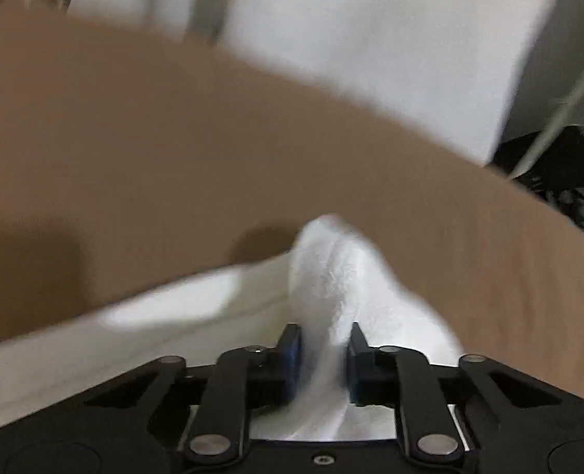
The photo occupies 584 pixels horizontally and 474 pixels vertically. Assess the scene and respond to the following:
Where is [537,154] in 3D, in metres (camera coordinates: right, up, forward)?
(0.506, 0.178, 0.676)

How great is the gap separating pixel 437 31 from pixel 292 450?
0.551 metres

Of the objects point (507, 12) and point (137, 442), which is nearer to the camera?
point (137, 442)

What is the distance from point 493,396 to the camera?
6.8 centimetres

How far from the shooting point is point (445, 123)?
526mm

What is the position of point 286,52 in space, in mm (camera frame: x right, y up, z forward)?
(-12, 251, 486)

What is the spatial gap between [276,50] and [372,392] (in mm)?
490

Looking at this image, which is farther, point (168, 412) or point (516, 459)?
point (168, 412)

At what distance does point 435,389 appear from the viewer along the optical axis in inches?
2.94

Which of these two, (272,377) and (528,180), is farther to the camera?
(528,180)

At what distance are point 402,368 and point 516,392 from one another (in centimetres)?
2.9

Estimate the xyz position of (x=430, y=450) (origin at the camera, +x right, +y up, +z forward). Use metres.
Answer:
(0.022, -0.035, 0.053)

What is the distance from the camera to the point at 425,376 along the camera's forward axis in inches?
3.22

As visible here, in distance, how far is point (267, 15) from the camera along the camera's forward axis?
454 millimetres

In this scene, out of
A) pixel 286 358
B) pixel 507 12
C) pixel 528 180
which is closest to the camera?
pixel 286 358

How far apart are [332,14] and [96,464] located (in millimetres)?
537

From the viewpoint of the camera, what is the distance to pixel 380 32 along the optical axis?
0.469 m

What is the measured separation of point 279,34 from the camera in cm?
47.1

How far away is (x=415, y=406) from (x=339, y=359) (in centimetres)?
4.9

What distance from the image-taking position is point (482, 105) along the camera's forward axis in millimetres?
511

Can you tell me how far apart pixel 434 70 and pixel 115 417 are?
55.6 centimetres

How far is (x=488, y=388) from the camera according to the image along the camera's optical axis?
7.2cm

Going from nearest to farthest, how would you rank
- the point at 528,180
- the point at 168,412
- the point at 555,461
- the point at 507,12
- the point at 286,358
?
the point at 555,461 → the point at 168,412 → the point at 286,358 → the point at 507,12 → the point at 528,180
